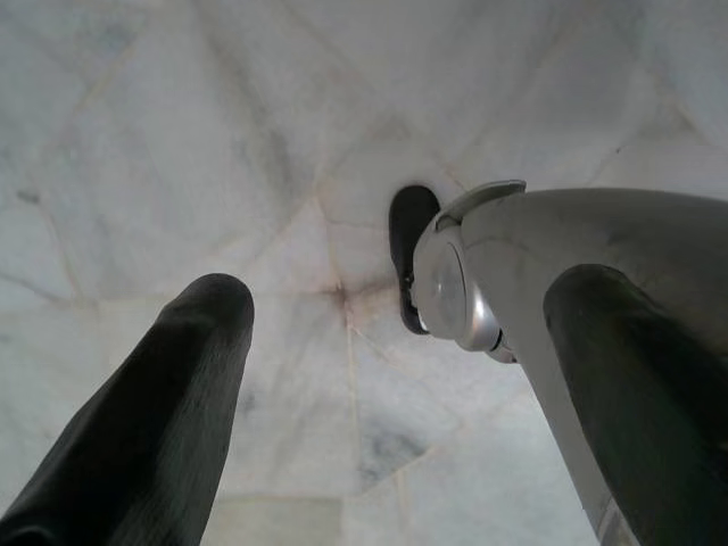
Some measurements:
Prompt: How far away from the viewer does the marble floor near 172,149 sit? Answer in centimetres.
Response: Its depth is about 58.0cm.

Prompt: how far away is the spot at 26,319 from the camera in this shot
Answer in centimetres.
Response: 63.4cm, roughly.

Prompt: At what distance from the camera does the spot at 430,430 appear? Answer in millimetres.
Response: Maybe 626mm.

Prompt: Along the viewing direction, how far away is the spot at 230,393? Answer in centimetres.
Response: I'd estimate 8.7cm.

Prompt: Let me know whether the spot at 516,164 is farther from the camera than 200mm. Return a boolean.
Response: true

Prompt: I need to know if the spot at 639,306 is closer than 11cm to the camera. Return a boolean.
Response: true

